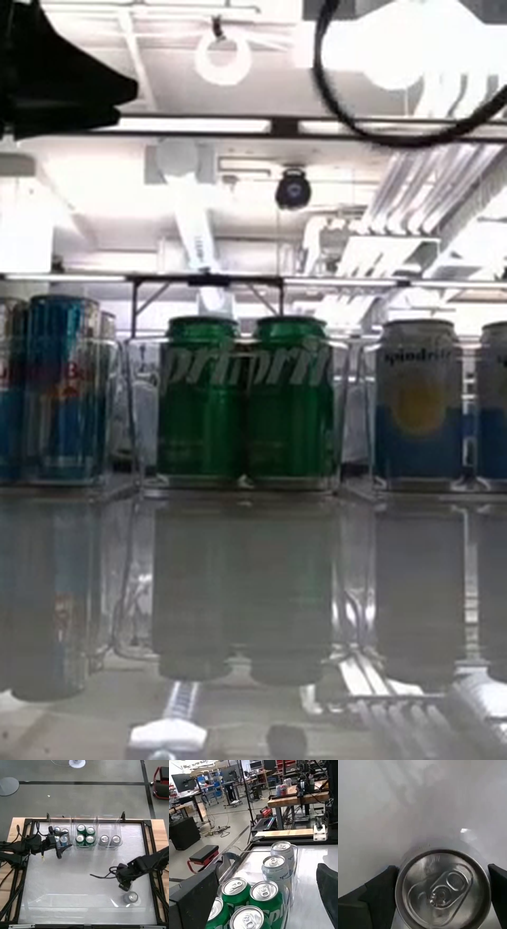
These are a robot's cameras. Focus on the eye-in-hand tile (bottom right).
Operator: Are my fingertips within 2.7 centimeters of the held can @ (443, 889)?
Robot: yes
